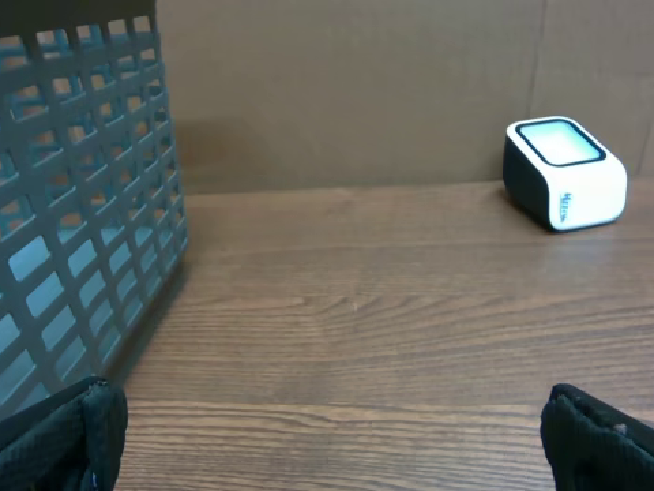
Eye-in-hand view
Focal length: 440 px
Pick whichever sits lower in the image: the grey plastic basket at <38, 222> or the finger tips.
The finger tips
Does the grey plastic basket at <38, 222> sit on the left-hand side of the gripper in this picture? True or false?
True
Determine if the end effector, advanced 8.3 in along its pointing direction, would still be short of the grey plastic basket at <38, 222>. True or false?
False
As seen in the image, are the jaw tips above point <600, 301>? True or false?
False
